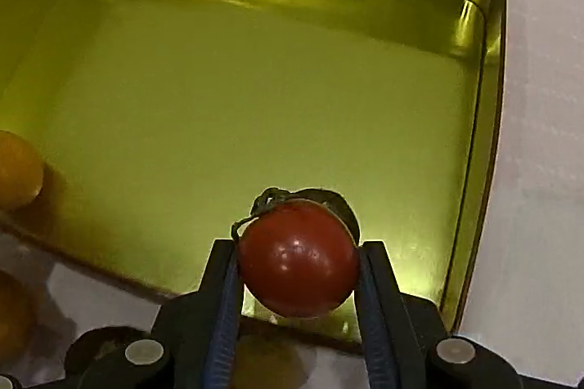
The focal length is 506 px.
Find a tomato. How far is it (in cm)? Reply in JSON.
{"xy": [298, 258], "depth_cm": 10.3}
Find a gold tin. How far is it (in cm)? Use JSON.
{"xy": [219, 63], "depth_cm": 23.4}
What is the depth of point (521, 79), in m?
0.218
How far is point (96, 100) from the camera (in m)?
0.231
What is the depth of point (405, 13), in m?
0.238
